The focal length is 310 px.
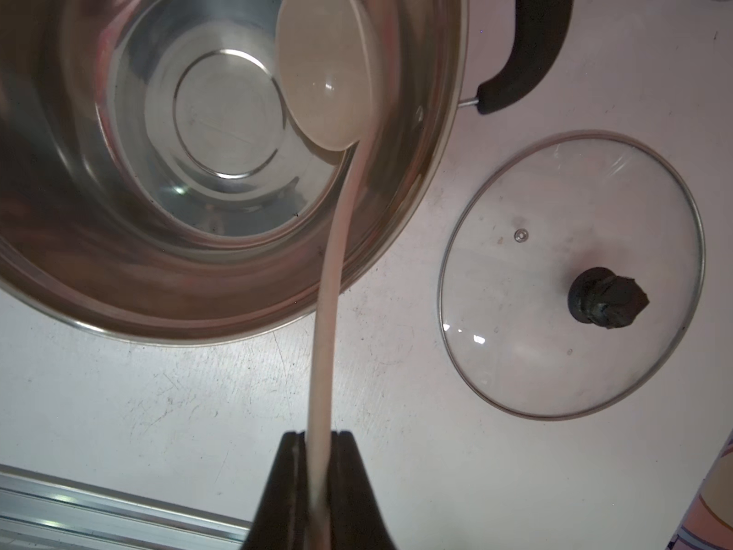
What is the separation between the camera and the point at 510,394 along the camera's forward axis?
32.6cm

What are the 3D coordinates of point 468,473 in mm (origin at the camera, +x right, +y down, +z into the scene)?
(103, 192, 336)

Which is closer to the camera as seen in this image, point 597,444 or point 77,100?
point 77,100

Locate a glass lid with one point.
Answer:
(566, 276)

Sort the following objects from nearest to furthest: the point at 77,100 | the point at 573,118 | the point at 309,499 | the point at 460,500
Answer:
the point at 309,499, the point at 77,100, the point at 573,118, the point at 460,500

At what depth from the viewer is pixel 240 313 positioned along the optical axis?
157 millimetres

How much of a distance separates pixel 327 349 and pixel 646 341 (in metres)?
0.376

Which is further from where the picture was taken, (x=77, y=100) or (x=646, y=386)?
(x=646, y=386)

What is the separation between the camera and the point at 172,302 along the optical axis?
15.9 cm

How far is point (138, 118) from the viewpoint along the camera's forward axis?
0.220 metres

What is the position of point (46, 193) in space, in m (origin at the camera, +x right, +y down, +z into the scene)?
(-0.194, -0.046, 0.162)

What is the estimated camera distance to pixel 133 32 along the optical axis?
206 mm

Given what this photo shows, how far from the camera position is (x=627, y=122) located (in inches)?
11.76

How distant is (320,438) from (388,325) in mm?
213

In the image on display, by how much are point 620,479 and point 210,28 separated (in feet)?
1.849

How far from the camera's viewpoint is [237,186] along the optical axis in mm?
243

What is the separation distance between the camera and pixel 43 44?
0.170 m

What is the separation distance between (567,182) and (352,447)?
30.0 cm
